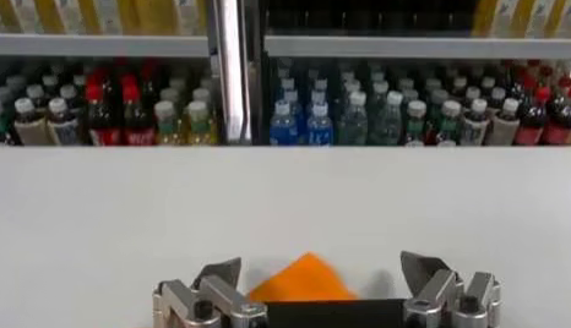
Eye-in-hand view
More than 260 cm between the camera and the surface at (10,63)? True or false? false
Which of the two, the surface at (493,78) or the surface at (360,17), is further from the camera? the surface at (493,78)
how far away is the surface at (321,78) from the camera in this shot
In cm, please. 102.8 cm
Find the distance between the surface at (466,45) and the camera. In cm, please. 79.4 cm
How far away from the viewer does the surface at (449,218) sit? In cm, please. 26.0 cm
